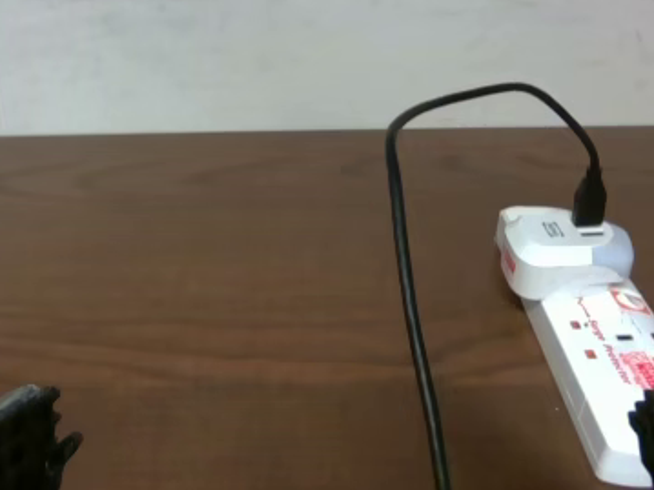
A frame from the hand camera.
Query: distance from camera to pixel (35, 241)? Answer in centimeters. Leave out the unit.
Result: 45.7
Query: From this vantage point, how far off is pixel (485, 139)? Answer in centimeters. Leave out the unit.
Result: 57.4
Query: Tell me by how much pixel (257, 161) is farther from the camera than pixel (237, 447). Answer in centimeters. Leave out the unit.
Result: 26.7
